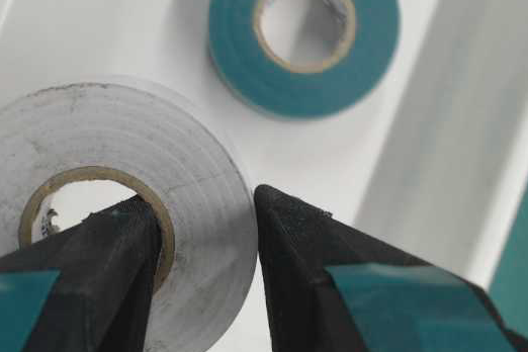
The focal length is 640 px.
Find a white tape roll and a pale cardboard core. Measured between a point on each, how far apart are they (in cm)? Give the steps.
White tape roll: pixel (134, 129), depth ≈ 13.2 cm
Pale cardboard core: pixel (304, 13), depth ≈ 25.2 cm
Offset across the image ≈ 7.8 cm
Depth offset = 25.2 − 13.2 = 12.0 cm
Straight-line distance = √(offset across the image² + depth offset²) = √(7.8² + 12.0²) = 14.3 cm
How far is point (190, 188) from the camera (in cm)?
13.6
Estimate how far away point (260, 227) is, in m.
0.144
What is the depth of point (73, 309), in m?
0.082
